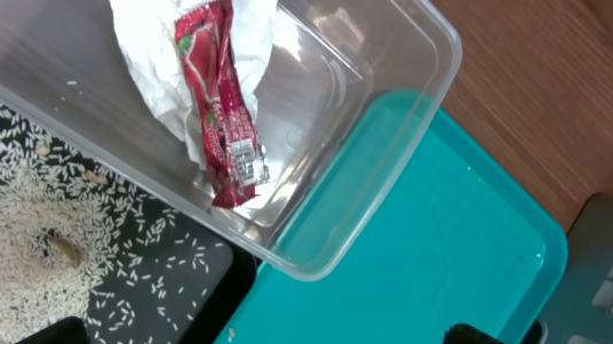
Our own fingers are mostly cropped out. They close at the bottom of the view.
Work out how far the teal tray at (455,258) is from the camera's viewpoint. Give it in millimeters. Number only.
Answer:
381
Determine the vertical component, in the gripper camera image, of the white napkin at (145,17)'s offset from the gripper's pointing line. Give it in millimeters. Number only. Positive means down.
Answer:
-77
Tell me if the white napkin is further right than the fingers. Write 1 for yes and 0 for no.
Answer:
0
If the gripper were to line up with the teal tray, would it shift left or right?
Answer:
right
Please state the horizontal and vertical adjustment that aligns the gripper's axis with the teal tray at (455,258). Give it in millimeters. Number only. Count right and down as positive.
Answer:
[193, 144]
